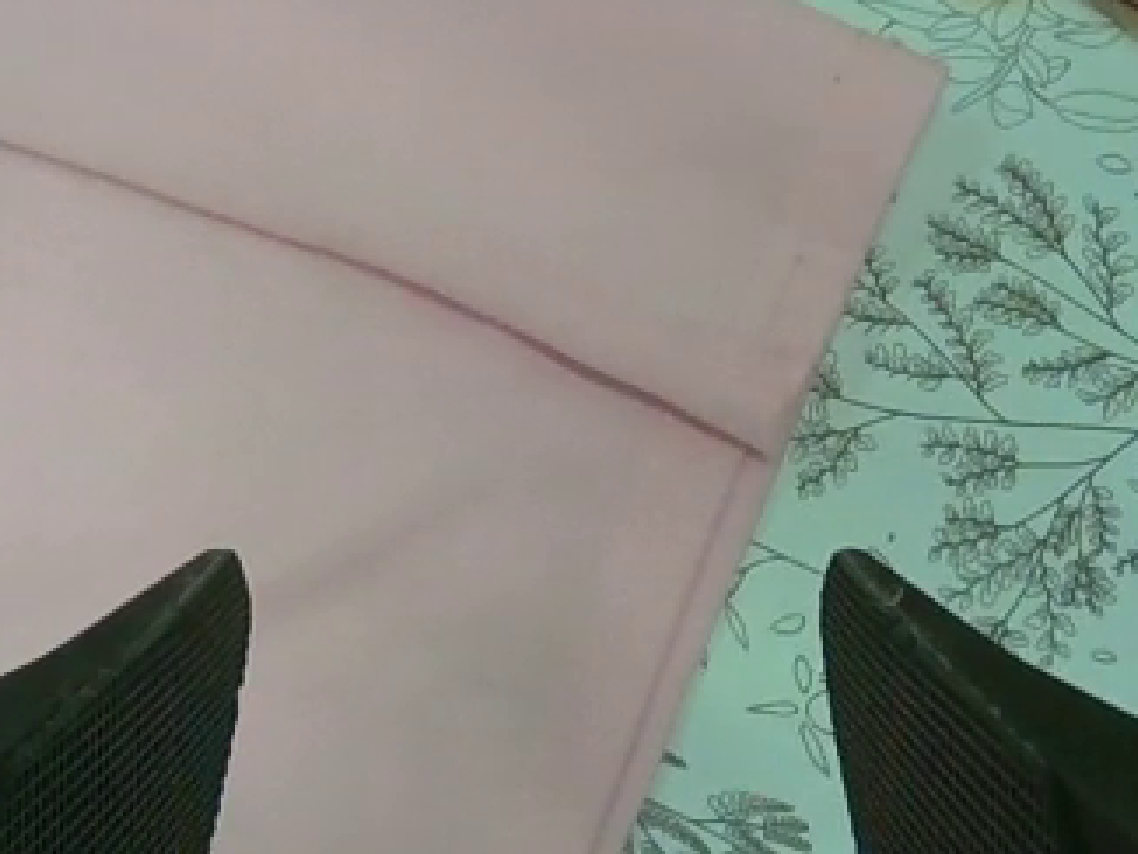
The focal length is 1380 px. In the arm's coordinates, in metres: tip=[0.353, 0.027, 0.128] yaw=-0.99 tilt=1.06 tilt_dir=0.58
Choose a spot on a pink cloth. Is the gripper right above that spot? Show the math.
Pink cloth: at (8, 162)
Going straight down, the gripper lands at: (538, 622)
Error right in the image ≈ -0.106 m
Error up in the image ≈ 0.090 m
Image right, in the arm's axes = (cos(yaw), sin(yaw)) = (cos(-0.99), sin(-0.99)) = (0.549, -0.836)
Image up, in the arm's axes = (-sin(yaw), cos(yaw)) = (0.836, 0.549)
Move = error right × image right + error up × image up = -0.106 × (0.549, -0.836) + 0.090 × (0.836, 0.549) = (0.017, 0.138) m
Target = tip + move = (0.353, 0.027) + (0.017, 0.138) = (0.370, 0.165) m
Distance to move = √(0.017² + 0.138²) = 0.139 m
Lined up (within 0.02 m)? 0.139 ≥ 0.02, so no
